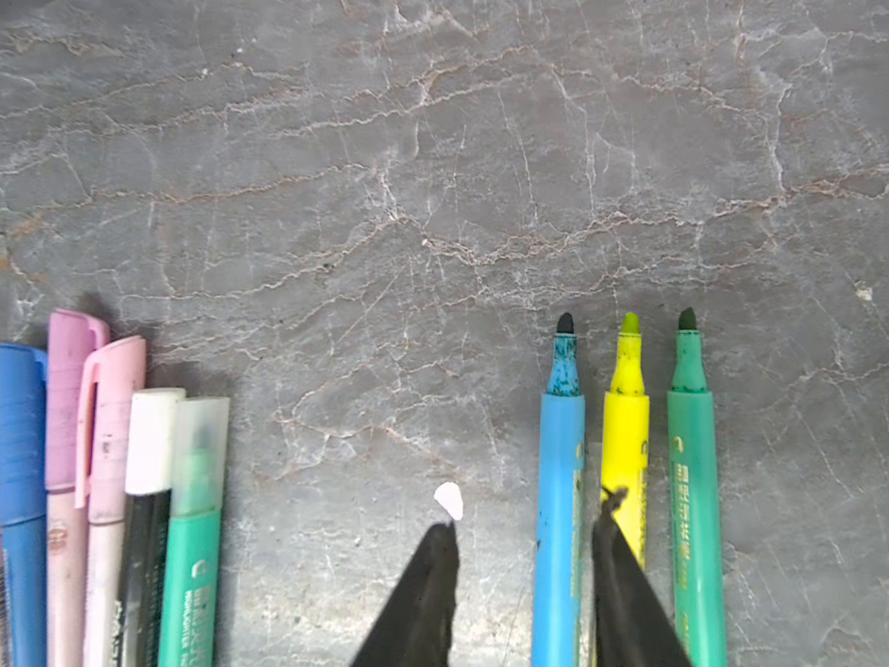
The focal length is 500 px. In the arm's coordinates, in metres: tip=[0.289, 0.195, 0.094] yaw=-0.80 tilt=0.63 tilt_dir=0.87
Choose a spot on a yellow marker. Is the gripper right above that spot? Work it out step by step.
Yellow marker: pixel (627, 403)
Where the gripper would land: (531, 461)
Error right in the picture ~ 0.032 m
Error up in the picture ~ 0.020 m
Picture right, in the arm's axes = (cos(yaw), sin(yaw)) = (cos(-0.80), sin(-0.80)) = (0.697, -0.717)
Picture up, in the arm's axes = (-sin(yaw), cos(yaw)) = (0.717, 0.697)
Move = error right * picture right + error up * picture up = 0.032 * (0.697, -0.717) + 0.020 * (0.717, 0.697) = (0.037, -0.009) m
New position = tip + move = (0.289, 0.195) + (0.037, -0.009) = (0.326, 0.186) m
Length of the move = sqrt(0.037**2 + (-0.009)**2) = 0.038 m
Lined up (within 0.02 m)? 0.038 >= 0.02, so no
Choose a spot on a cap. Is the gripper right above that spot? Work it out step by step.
Cap: pixel (152, 403)
Where the gripper would land: (531, 461)
Error right in the picture ~ -0.128 m
Error up in the picture ~ 0.020 m
Picture right, in the arm's axes = (cos(yaw), sin(yaw)) = (cos(-0.80), sin(-0.80)) = (0.697, -0.717)
Picture up, in the arm's axes = (-sin(yaw), cos(yaw)) = (0.717, 0.697)
Move = error right * picture right + error up * picture up = -0.128 * (0.697, -0.717) + 0.020 * (0.717, 0.697) = (-0.075, 0.106) m
New position = tip + move = (0.289, 0.195) + (-0.075, 0.106) = (0.214, 0.301) m
Length of the move = sqrt((-0.075)**2 + 0.106**2) = 0.130 m
Lined up (within 0.02 m)? 0.130 >= 0.02, so no
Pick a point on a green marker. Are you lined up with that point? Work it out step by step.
Green marker: pixel (701, 622)
Where the gripper would land: (531, 461)
Error right in the picture ~ 0.052 m
Error up in the picture ~ -0.042 m
Picture right, in the arm's axes = (cos(yaw), sin(yaw)) = (cos(-0.80), sin(-0.80)) = (0.697, -0.717)
Picture up, in the arm's axes = (-sin(yaw), cos(yaw)) = (0.717, 0.697)
Move = error right * picture right + error up * picture up = 0.052 * (0.697, -0.717) + (-0.042) * (0.717, 0.697) = (0.006, -0.067) m
New position = tip + move = (0.289, 0.195) + (0.006, -0.067) = (0.295, 0.128) m
Length of the move = sqrt(0.006**2 + (-0.067)**2) = 0.067 m
Lined up (within 0.02 m)? 0.067 >= 0.02, so no
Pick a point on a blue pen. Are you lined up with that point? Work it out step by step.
Blue pen: pixel (563, 403)
Where the gripper would land: (531, 461)
Error right in the picture ~ 0.011 m
Error up in the picture ~ 0.020 m
Picture right, in the arm's axes = (cos(yaw), sin(yaw)) = (cos(-0.80), sin(-0.80)) = (0.697, -0.717)
Picture up, in the arm's axes = (-sin(yaw), cos(yaw)) = (0.717, 0.697)
Move = error right * picture right + error up * picture up = 0.011 * (0.697, -0.717) + 0.020 * (0.717, 0.697) = (0.022, 0.006) m
New position = tip + move = (0.289, 0.195) + (0.022, 0.006) = (0.311, 0.201) m
Length of the move = sqrt(0.022**2 + 0.006**2) = 0.023 m
Lined up (within 0.02 m)? 0.023 >= 0.02, so no
